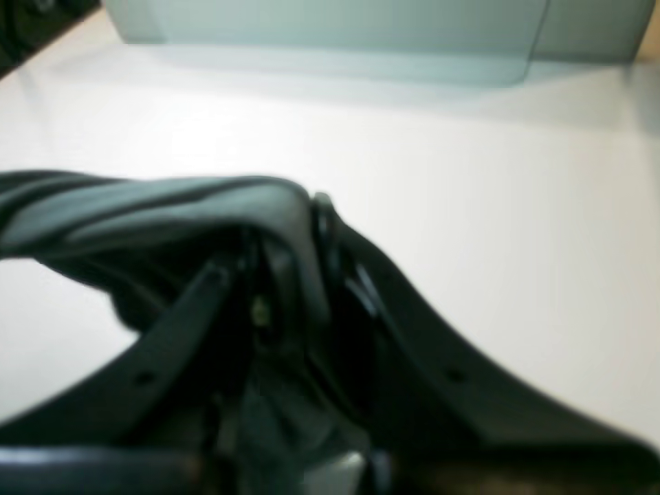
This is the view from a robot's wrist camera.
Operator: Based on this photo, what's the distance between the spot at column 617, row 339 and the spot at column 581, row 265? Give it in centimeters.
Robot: 6.1
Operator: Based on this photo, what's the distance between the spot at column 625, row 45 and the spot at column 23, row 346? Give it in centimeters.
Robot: 65.8
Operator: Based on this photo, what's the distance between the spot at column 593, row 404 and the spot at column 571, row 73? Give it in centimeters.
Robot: 39.0
